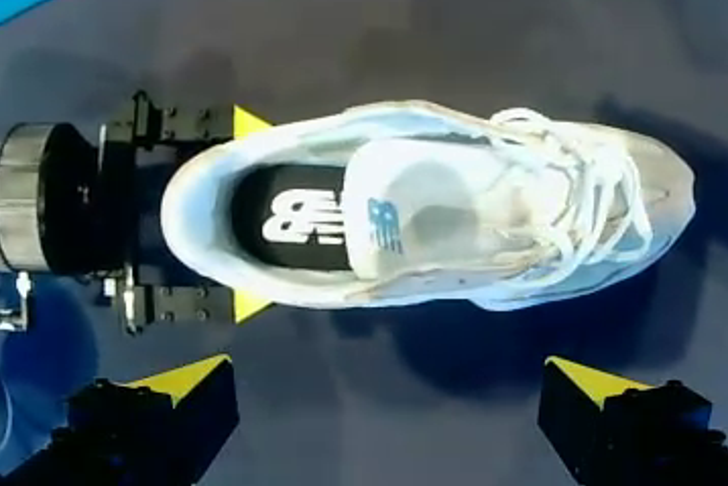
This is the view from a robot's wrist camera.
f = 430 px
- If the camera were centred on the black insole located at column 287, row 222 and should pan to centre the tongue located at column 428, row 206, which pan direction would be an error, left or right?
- Left
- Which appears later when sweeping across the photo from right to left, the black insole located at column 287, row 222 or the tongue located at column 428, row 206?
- The black insole
